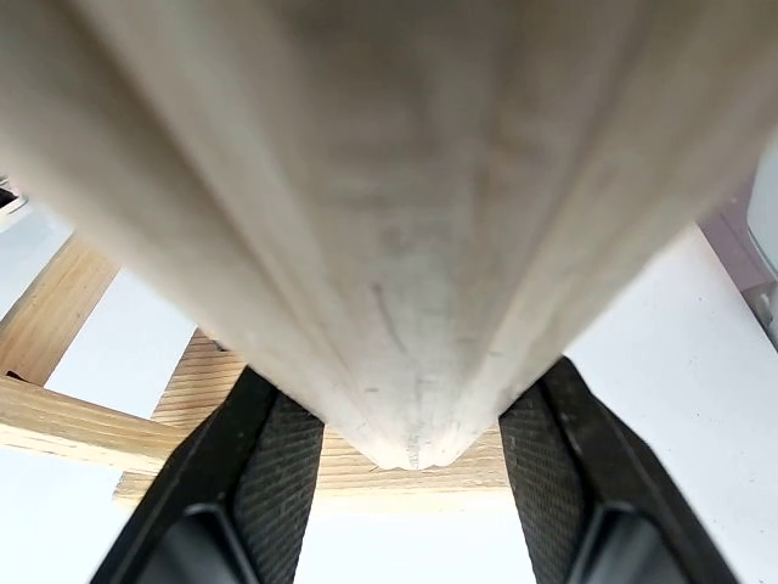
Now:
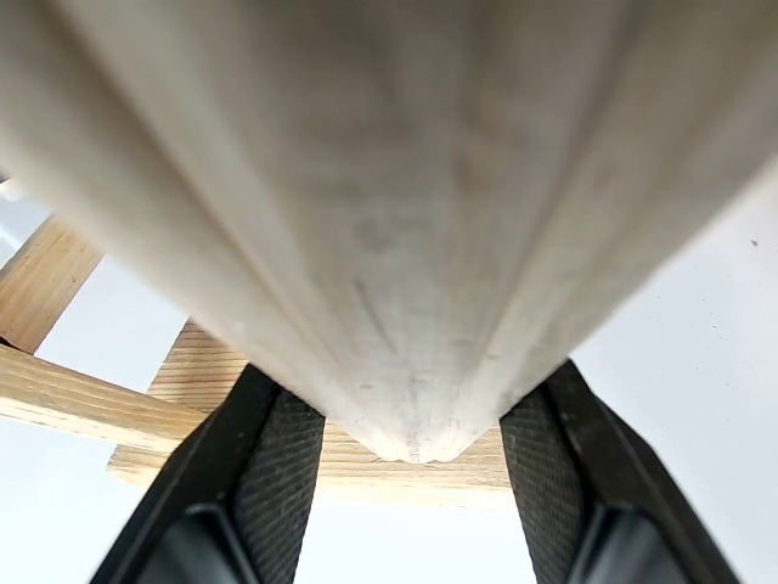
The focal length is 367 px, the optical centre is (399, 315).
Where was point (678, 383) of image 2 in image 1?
hidden
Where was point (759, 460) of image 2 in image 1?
[579, 351]
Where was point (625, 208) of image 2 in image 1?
moved
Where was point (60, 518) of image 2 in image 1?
[77, 467]
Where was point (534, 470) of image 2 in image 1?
on the gripper
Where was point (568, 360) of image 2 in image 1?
on the gripper
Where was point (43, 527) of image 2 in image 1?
[64, 475]
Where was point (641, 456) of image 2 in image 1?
on the gripper
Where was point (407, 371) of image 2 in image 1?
moved
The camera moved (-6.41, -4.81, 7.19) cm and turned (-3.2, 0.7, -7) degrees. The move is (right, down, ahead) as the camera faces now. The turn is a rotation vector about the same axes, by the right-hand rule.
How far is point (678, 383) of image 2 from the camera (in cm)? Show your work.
Match in image 1: hidden, so can't triangulate
Estimated depth ≈ 21.2 cm
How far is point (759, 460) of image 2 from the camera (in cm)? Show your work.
Match in image 1: (579, 351)
Lens distortion: small
Without the rotation = (579, 351) rotated by (3.2, -0.7, 7) degrees = (568, 351)
Shift in x = 568 − 759 = -191 px
Pixels from centre = 568 − 399 = 169 px
Depth = (focal length × move right − pixels from centre × move ahead) ÷ shift = (367 × (-6.41) − 169 × 7.19) ÷ (-191) = (-2352.47 − 1215.11) ÷ (-191) = -3567.58 ÷ (-191) = 18.7 cm
